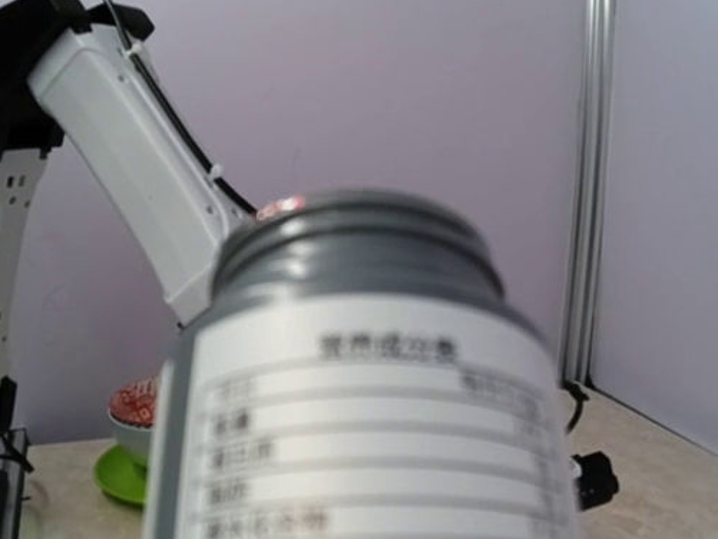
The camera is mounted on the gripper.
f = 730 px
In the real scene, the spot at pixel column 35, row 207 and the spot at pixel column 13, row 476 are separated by 280 mm, point to point.
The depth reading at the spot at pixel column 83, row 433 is 802 mm.
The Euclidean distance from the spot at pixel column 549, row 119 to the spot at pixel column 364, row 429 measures 953 mm.
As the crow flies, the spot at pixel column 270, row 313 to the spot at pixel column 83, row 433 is 813 mm.
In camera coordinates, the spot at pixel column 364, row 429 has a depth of 64 mm.
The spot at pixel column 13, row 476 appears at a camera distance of 652 mm.
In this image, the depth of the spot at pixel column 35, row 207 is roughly 736 mm.
